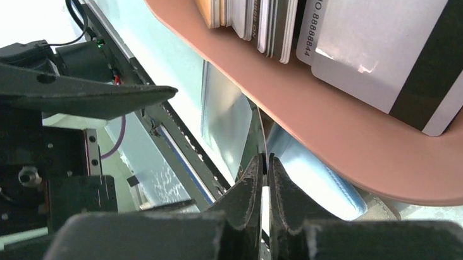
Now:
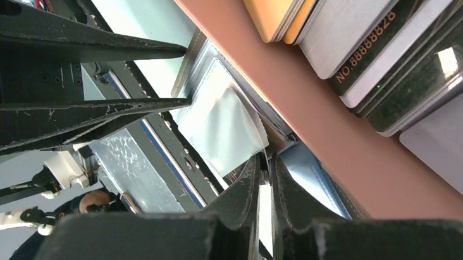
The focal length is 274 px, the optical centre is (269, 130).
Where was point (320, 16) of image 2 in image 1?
out of view
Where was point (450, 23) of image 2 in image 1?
out of view
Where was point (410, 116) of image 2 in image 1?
[288, 36]
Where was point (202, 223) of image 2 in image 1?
on the gripper
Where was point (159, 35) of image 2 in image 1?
[184, 78]
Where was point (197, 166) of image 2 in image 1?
[225, 191]
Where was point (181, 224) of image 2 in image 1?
on the gripper
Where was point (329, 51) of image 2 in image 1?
[240, 16]
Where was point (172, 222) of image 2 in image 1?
on the gripper
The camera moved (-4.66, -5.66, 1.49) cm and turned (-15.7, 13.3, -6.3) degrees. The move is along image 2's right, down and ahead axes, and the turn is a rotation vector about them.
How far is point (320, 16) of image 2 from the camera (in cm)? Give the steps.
In image 1: out of view, so can't triangulate
Depth ≈ 7.5 cm
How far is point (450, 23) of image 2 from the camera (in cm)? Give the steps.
In image 1: out of view, so can't triangulate
Depth ≈ 5.6 cm
